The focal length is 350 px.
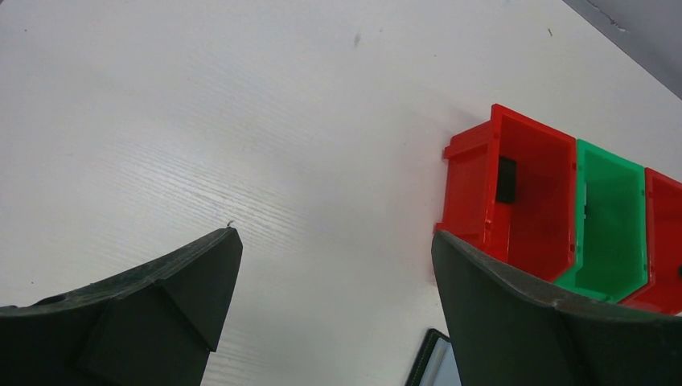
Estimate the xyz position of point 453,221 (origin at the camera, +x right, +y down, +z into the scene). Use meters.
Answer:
(0.114, 0.026, 0.366)

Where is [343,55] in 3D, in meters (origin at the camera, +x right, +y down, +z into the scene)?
(-0.003, -0.152, 0.374)

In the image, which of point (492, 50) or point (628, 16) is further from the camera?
point (628, 16)

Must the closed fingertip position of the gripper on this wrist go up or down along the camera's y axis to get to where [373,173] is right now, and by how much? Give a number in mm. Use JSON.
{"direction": "up", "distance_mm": 42}

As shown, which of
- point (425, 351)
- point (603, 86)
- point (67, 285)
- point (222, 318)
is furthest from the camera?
point (603, 86)

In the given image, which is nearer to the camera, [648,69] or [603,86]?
[603,86]

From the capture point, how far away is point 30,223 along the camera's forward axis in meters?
0.25

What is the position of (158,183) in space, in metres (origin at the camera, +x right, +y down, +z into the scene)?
(-0.155, -0.011, 0.288)

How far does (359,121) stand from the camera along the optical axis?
371 millimetres

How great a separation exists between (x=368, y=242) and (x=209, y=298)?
0.25m

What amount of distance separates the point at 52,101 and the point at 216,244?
9.83 inches

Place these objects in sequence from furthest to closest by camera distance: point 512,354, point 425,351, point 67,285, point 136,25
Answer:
point 425,351 → point 136,25 → point 67,285 → point 512,354

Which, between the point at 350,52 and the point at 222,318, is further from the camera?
the point at 350,52

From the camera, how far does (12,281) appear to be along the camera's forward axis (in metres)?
0.24

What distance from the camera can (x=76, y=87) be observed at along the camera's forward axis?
27.5 cm

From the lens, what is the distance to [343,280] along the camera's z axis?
337 millimetres

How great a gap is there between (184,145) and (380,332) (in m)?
0.25

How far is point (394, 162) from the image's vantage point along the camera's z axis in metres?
0.38

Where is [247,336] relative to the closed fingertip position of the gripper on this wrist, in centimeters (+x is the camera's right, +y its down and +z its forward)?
(-8.0, 10.3, 14.8)

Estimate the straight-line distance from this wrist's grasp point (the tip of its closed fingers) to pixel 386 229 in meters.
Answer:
0.22

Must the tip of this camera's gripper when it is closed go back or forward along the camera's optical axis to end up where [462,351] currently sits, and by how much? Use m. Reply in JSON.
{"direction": "back", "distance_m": 0.041}

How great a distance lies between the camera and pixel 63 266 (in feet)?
0.84

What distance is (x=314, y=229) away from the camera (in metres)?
0.33

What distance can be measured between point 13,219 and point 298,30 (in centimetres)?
29.0

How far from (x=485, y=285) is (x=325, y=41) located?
341mm

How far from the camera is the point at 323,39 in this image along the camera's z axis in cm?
36.9

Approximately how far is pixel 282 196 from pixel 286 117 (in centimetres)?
7.9
